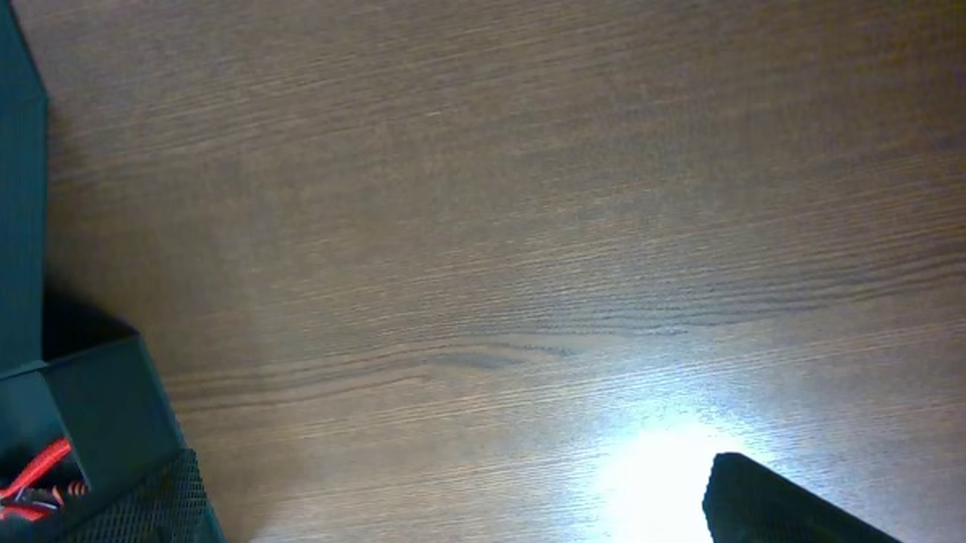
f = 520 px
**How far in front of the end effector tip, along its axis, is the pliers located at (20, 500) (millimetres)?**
189 mm or so.

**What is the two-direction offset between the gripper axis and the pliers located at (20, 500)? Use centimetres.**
It's 30.0 cm to the left and 21.0 cm down in the gripper's frame.

